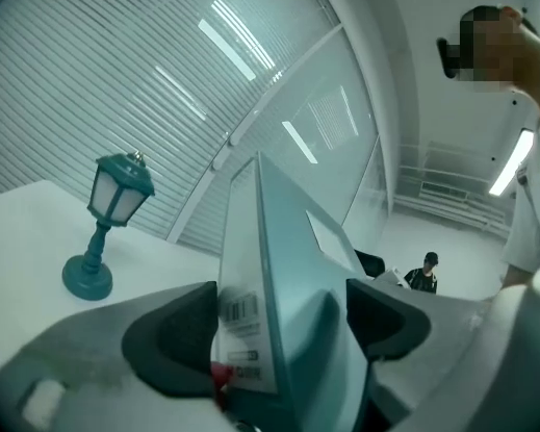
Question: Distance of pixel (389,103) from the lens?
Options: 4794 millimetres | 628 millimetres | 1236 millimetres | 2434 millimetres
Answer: 1236 millimetres

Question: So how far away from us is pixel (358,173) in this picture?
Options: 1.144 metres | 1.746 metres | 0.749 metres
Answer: 1.144 metres

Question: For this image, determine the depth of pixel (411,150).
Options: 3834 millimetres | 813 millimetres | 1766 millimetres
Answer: 1766 millimetres

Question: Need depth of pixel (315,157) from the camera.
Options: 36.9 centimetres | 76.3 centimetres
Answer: 76.3 centimetres

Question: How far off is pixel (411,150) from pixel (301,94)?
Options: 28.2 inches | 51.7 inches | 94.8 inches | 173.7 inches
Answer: 94.8 inches

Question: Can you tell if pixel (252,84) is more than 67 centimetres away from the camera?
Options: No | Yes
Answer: No

